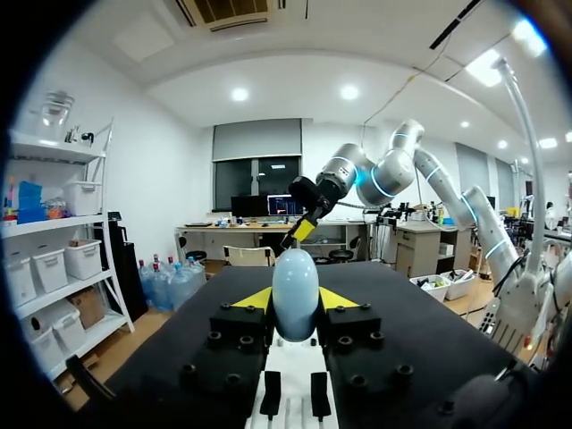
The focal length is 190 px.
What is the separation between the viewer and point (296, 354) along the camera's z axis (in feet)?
0.84

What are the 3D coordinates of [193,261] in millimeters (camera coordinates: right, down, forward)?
(-1052, 450, 1718)

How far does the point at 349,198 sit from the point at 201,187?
2.55m

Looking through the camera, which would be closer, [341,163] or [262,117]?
[341,163]

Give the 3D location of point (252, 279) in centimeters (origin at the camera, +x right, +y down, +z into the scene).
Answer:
(-14.7, 21.2, 61.8)

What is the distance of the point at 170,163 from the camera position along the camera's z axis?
2194 millimetres

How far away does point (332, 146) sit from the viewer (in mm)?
2969

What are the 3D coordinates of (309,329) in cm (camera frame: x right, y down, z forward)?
(0.8, 6.3, 9.3)

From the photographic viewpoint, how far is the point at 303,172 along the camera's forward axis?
3006 millimetres

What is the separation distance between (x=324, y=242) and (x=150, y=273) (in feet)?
7.24

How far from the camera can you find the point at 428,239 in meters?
1.53

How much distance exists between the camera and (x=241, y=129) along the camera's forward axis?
2.98 meters

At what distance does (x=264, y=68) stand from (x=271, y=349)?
2218mm

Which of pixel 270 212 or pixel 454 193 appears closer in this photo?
pixel 454 193

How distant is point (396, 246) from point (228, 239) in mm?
2464

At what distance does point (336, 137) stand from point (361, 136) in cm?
46.6

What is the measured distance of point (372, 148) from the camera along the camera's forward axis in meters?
2.95

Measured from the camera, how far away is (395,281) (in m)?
0.52

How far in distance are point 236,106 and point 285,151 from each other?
3.650 feet

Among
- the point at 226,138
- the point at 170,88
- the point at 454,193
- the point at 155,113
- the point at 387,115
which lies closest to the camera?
the point at 454,193

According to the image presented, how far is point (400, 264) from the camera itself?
1.77m

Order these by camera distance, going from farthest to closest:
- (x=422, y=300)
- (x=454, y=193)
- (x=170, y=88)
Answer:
(x=170, y=88), (x=454, y=193), (x=422, y=300)

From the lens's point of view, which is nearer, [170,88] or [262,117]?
[170,88]
